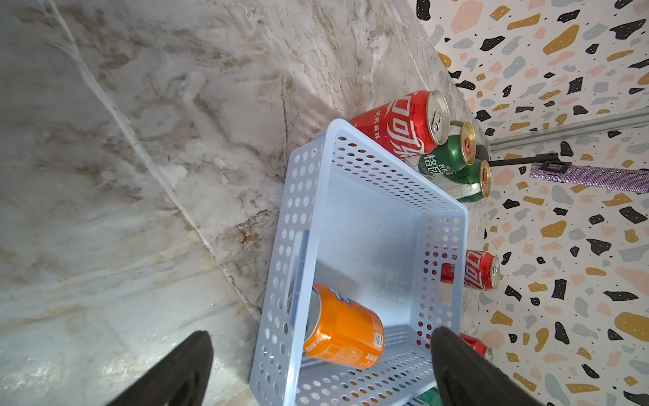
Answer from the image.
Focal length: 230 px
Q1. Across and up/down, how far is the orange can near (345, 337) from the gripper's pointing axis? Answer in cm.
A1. Aligning the claw with the orange can near (345, 337) in the gripper's own frame takes 2.4 cm right and 10.9 cm down.

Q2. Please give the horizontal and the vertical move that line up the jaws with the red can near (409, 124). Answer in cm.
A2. 9.2 cm right and 5.7 cm up to line up with the red can near (409, 124).

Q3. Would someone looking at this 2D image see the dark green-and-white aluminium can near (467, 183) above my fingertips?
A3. Yes.

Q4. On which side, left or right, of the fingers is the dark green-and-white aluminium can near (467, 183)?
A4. My answer: right.

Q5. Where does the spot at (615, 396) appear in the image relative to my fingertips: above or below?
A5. In the image, the spot at (615, 396) is below the fingertips.

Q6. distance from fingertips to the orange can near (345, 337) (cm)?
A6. About 13.8 cm.

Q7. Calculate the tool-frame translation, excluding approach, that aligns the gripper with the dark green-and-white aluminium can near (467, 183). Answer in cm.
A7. In gripper coordinates, pointing the fingers straight at the dark green-and-white aluminium can near (467, 183) calls for a shift of 22.0 cm right and 3.0 cm down.

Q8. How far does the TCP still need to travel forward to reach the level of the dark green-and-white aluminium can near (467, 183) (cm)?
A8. That'd be 25.7 cm.

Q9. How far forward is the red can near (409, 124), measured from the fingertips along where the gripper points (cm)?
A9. 18.6 cm along the approach axis.

